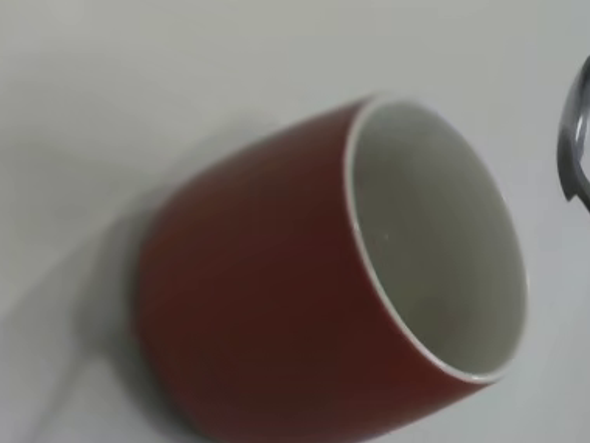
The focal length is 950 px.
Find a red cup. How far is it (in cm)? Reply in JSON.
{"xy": [306, 310], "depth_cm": 23.3}
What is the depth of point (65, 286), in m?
0.263
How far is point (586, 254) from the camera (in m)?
0.522
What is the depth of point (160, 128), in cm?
30.8
